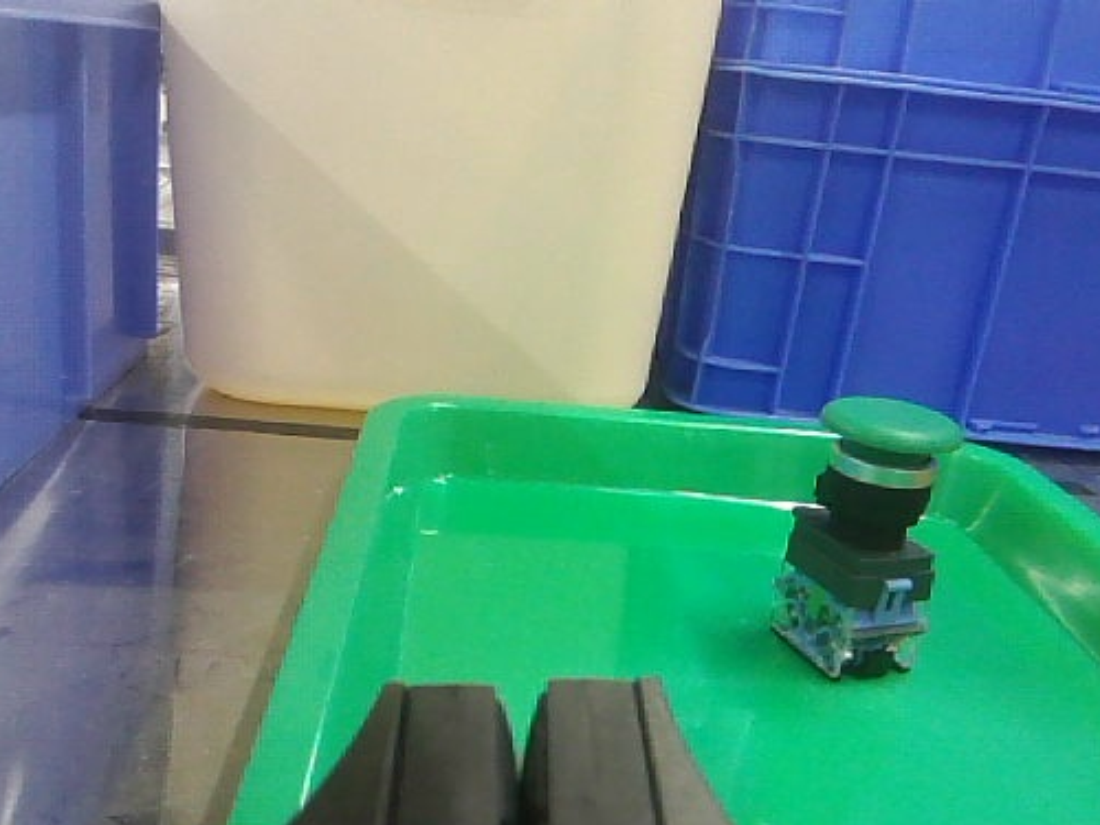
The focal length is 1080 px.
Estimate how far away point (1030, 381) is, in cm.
52.7
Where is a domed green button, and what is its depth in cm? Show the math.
Location: (898, 427)
Edges: (824, 414), (962, 439)
Size in pixels = √((962 - 824)² + (439 - 414)²) = 140 px
Actual size ≈ 3.6 cm
Distance = focal length × actual size / size in pixels = 1080 × 3.6 / 140 = 27.8 cm
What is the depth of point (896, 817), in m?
0.256
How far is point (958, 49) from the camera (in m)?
0.472
